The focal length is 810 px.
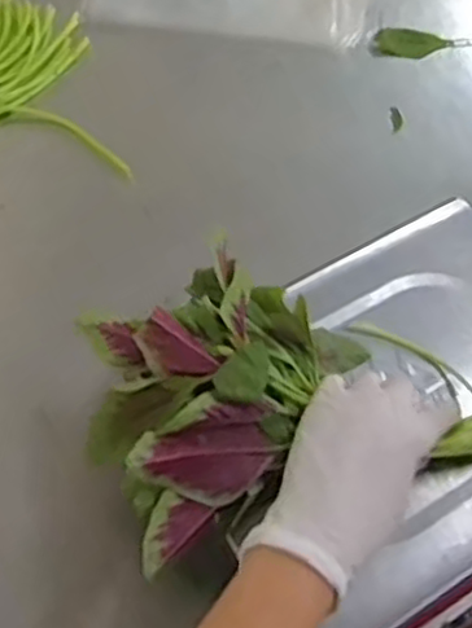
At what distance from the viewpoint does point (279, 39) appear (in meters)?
0.870

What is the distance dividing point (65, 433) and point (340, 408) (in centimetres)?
25.2

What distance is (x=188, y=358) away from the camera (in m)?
0.518

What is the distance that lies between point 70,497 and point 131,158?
32.2 centimetres

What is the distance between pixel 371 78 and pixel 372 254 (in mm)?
306

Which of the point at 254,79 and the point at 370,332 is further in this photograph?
the point at 254,79

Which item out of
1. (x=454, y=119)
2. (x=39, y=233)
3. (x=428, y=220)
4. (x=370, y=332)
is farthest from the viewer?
(x=454, y=119)

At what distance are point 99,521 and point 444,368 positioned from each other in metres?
0.274

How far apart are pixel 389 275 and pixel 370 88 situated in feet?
1.003

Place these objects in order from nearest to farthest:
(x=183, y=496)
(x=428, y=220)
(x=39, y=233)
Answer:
1. (x=183, y=496)
2. (x=428, y=220)
3. (x=39, y=233)

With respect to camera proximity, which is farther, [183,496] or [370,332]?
[370,332]

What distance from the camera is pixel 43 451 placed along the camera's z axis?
648 millimetres

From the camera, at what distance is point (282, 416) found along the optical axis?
51.3cm

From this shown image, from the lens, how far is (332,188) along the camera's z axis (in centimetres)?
85.9

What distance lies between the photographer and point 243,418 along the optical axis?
0.506 metres

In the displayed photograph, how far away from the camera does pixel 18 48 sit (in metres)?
0.810

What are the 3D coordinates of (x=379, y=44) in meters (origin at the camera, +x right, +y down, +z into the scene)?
(0.158, -0.296, 0.865)

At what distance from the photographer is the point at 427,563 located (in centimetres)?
52.2

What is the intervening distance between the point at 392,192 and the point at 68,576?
18.98 inches

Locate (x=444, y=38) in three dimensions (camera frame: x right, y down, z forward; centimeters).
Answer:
(23.3, -30.8, 88.1)

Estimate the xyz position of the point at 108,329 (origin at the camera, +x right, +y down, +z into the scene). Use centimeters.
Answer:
(-9.0, 1.0, 57.1)

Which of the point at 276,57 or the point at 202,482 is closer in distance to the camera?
the point at 202,482

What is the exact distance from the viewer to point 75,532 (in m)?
0.616
